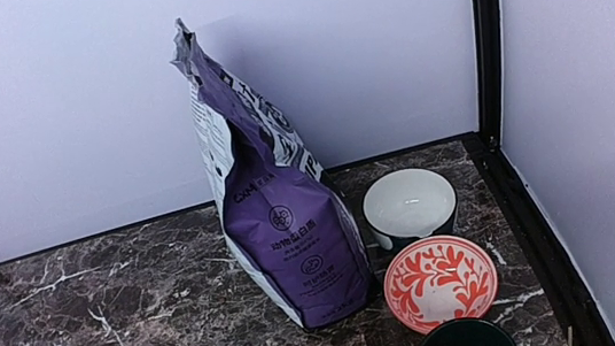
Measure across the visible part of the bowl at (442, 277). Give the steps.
Actual size: about 11.4 cm
Edges: (386, 297), (493, 265)
Size in the image = sqrt((493 - 386)^2 + (297 - 265)^2) = 112 px
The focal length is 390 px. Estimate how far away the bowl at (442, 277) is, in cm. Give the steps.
Depth = focal length * actual size / size in the image = 390 * 11.4 / 112 = 39.7 cm
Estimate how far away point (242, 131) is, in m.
0.260
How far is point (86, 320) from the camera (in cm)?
50.4
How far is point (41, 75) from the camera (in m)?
0.468
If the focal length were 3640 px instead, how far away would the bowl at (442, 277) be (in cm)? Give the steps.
Depth = focal length * actual size / size in the image = 3640 * 11.4 / 112 = 370.5 cm
